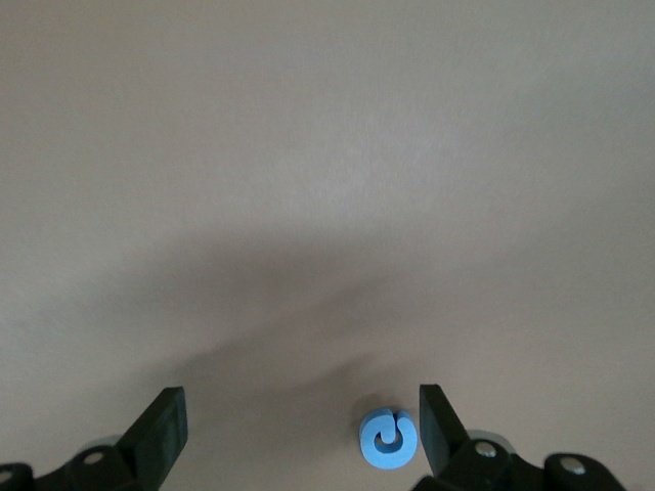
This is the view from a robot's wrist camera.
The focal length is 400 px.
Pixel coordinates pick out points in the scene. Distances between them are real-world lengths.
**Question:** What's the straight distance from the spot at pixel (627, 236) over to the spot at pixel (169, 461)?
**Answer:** approximately 9.7in

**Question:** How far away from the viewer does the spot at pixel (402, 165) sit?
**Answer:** approximately 8.2in

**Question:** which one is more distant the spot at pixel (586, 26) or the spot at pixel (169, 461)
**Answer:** the spot at pixel (586, 26)

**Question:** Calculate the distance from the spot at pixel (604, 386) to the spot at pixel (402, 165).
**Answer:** approximately 6.7in

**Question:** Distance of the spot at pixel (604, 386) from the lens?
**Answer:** approximately 8.7in

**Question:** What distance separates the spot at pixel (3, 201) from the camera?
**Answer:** approximately 7.9in

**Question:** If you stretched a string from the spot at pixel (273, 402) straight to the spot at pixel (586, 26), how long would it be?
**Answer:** approximately 10.2in

